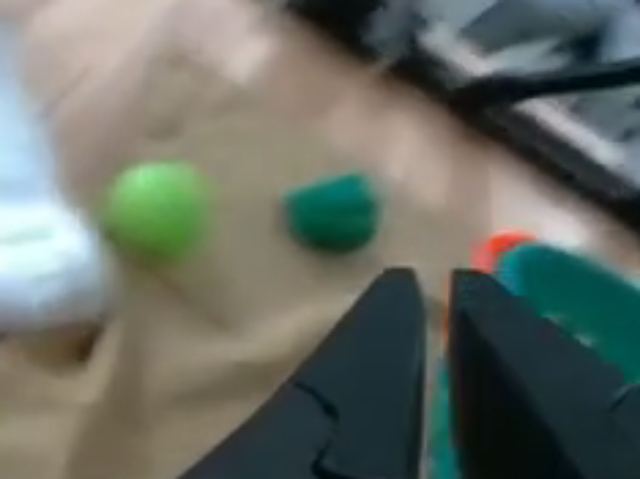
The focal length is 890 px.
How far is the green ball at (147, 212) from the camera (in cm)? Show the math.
Physical span ~ 5.0 cm
Opposite edges: (105, 212), (209, 212)
Span in pixels = 209 - 105 = 104 px
Distance = focal length * physical span / span in pixels = 890 * 5.0 / 104 = 42.8 cm
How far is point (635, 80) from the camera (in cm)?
79.8
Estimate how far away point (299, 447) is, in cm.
6.3
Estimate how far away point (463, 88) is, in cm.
82.7
